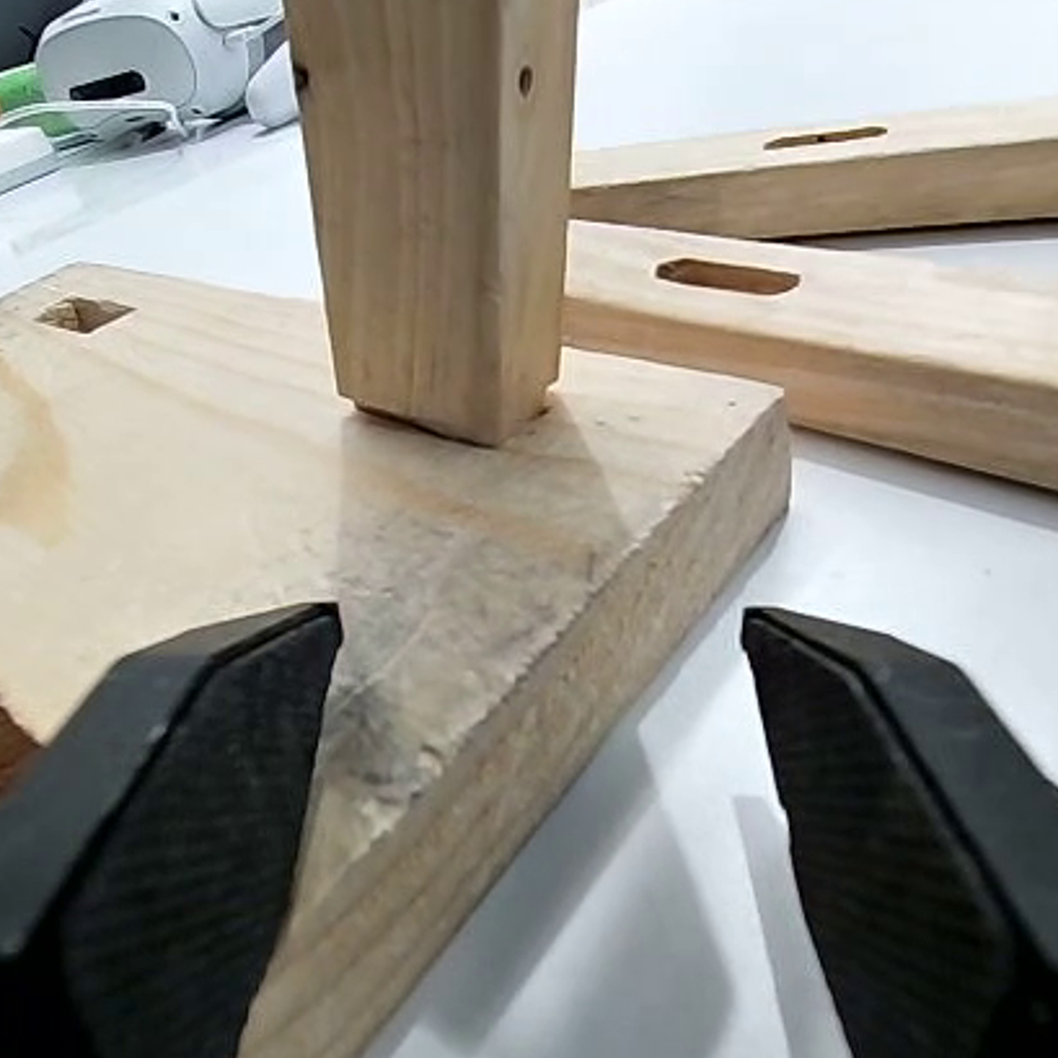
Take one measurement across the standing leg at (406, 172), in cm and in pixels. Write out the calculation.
Actual span: about 4.3 cm
Opposite edges: (306, 172), (570, 172)
Apparent span = 570 - 306 = 264 px
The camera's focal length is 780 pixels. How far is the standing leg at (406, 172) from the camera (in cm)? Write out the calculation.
Depth = focal length * actual span / apparent span = 780 * 4.3 / 264 = 12.7 cm
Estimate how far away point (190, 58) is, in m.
0.515
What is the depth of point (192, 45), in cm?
51.2
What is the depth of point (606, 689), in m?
0.116
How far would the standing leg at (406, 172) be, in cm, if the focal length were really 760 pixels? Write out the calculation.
Depth = focal length * actual span / apparent span = 760 * 4.3 / 264 = 12.4 cm
